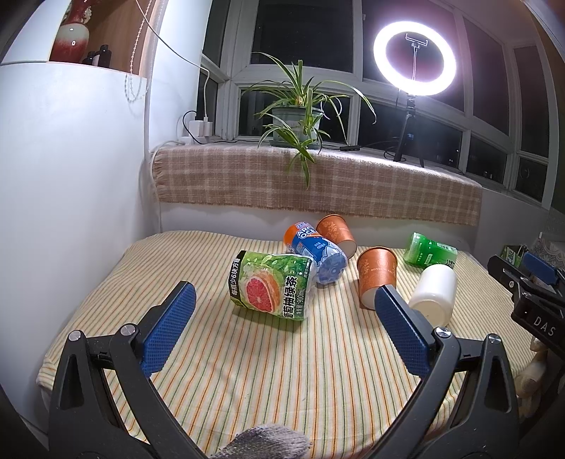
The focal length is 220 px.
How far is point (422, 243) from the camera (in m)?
0.38
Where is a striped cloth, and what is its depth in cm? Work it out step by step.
Position in the image: (216, 174)
Edges: (314, 212), (319, 153)
Size in the image = sqrt((319 - 314)^2 + (212 - 153)^2) = 59 px
Real size ≈ 13.3 cm
Distance = focal length * real size / size in the image = 220 * 13.3 / 59 = 49.6 cm
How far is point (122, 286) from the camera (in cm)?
26.9
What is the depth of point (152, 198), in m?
0.49
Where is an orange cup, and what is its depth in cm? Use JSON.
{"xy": [332, 227], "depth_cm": 42.7}
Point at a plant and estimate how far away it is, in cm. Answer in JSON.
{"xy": [291, 93], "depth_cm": 52.4}
